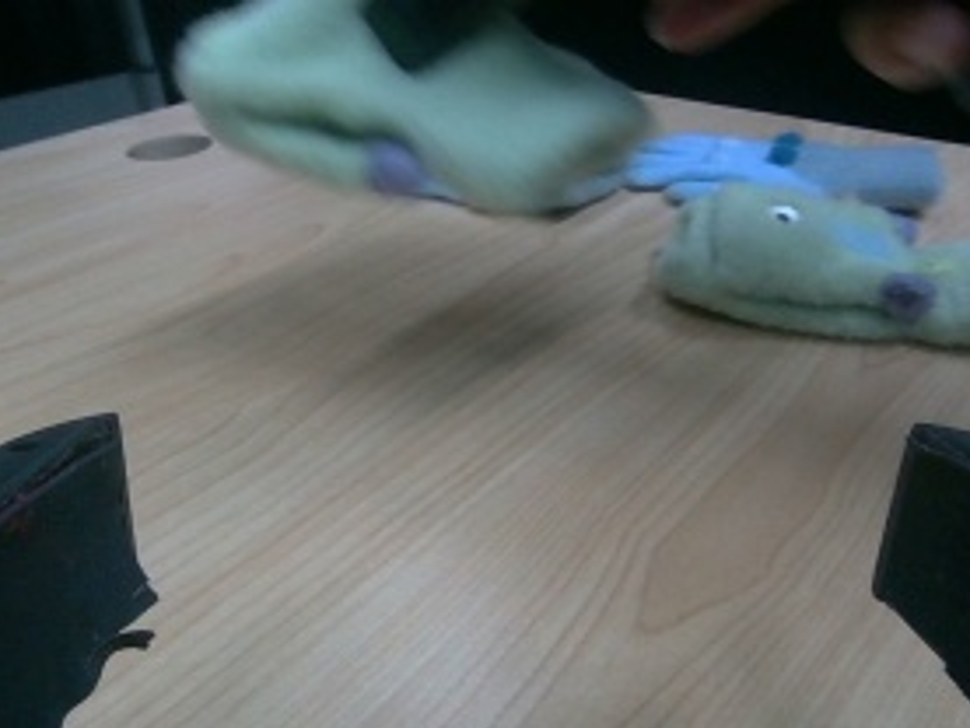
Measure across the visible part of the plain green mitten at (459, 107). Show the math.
True span ≈ 12.1 cm
Endpoints: (180, 59), (639, 139)
Span in pixels = √((639 - 180)² + (139 - 59)²) = 466 px
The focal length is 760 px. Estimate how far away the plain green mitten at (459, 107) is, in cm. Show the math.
Depth = focal length × true span / span in pixels = 760 × 12.1 / 466 = 19.7 cm
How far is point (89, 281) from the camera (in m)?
0.30
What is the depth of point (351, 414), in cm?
22.2
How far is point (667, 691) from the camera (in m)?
0.14
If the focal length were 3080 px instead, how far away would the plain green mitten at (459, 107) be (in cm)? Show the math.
Depth = focal length × true span / span in pixels = 3080 × 12.1 / 466 = 80.0 cm
